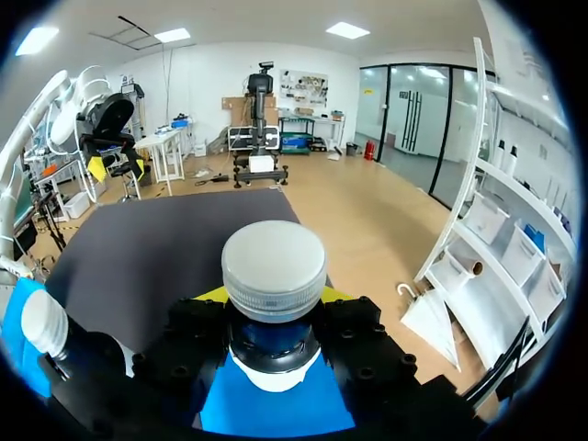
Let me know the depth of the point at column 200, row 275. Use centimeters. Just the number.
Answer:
31.0
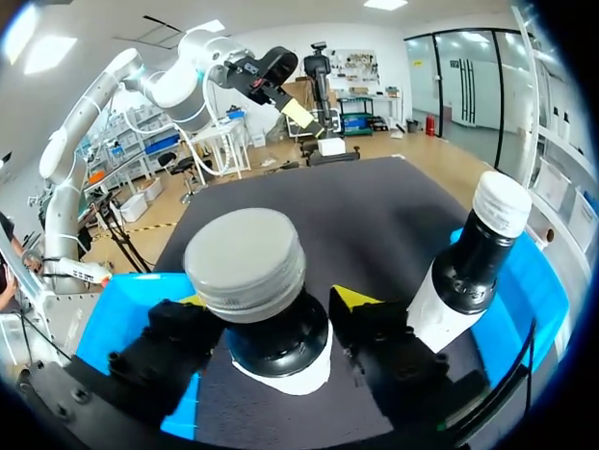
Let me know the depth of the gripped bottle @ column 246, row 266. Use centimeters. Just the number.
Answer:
6.2
